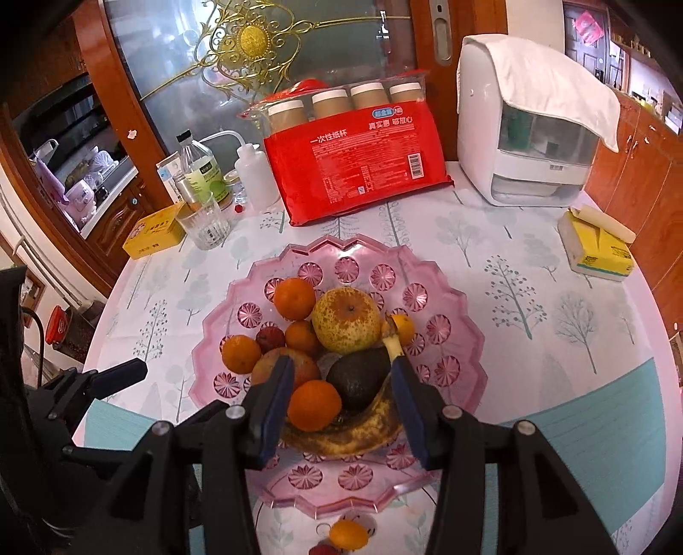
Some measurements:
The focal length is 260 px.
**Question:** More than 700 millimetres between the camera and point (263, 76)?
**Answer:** No

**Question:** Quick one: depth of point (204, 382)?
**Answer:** Roughly 225 millimetres

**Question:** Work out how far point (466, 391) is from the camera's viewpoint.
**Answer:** Roughly 185 millimetres

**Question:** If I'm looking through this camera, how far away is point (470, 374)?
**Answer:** Roughly 190 millimetres

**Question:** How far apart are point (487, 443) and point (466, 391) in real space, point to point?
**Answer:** Roughly 136 millimetres

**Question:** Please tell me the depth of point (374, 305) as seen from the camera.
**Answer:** Roughly 255 millimetres

